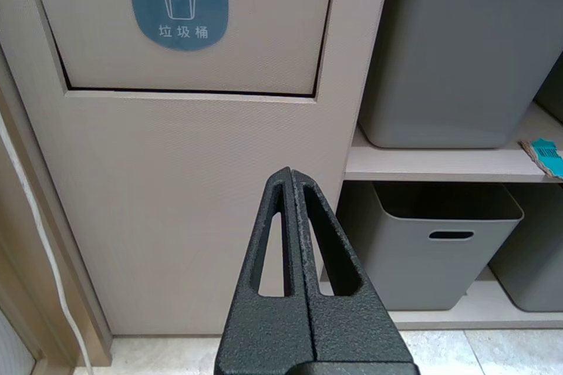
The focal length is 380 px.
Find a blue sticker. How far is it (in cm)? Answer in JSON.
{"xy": [180, 8], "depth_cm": 40.9}
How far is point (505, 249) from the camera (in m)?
0.90
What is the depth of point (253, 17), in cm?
41.6
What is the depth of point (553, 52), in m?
0.51
